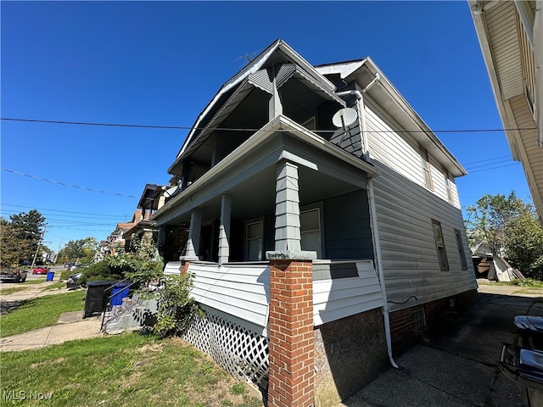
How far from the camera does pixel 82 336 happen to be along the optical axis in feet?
20.7

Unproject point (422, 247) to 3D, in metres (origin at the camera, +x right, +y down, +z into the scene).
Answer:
(4.61, 1.33, 6.68)

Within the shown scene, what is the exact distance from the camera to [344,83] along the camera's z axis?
6.18 metres

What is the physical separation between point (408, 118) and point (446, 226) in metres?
4.69

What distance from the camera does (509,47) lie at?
4.43 metres

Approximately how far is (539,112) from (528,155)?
539 cm

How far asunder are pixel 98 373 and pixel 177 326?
1767 mm

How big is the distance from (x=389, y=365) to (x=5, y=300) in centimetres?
1964

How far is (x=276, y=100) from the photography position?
4008 millimetres

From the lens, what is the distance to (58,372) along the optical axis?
4113 millimetres

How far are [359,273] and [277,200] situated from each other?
223cm

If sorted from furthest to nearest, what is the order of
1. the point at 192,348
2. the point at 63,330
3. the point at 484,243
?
the point at 484,243 > the point at 63,330 > the point at 192,348

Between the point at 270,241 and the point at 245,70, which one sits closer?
the point at 245,70

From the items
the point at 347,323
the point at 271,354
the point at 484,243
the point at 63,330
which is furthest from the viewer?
the point at 484,243

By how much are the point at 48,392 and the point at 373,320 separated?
570 centimetres

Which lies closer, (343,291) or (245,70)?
(343,291)

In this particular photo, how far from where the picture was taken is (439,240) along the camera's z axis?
309 inches

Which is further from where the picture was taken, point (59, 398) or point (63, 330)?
point (63, 330)

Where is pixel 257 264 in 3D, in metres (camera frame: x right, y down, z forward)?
(-0.25, 1.10, 3.98)

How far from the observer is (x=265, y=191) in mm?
5527

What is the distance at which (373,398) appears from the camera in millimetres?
3287

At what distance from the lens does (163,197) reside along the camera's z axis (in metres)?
16.1

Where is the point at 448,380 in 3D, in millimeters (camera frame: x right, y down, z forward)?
(2982, 2982, 3697)
